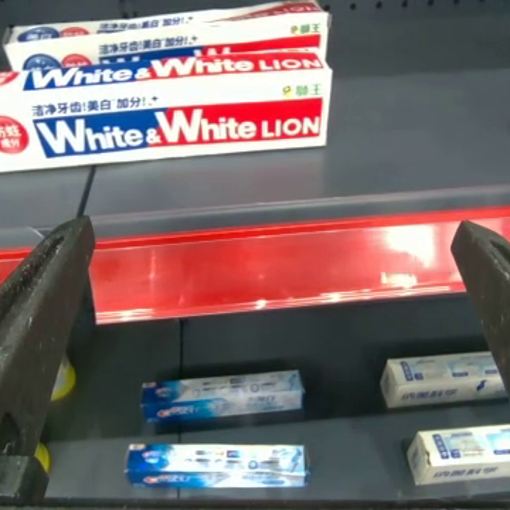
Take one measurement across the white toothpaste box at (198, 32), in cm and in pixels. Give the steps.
Physical size: about 21.3 cm
Endpoints: (4, 40), (327, 28)
Size in pixels = sqrt((327 - 4)^2 + (40 - 28)^2) = 323 px
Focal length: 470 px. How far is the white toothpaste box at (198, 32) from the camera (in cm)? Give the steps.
Depth = focal length * physical size / size in pixels = 470 * 21.3 / 323 = 31.0 cm
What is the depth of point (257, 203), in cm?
22.2
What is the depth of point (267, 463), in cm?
52.2
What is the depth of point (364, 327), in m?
0.701
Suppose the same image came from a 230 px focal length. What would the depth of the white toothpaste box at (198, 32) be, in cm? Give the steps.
Depth = focal length * physical size / size in pixels = 230 * 21.3 / 323 = 15.2 cm
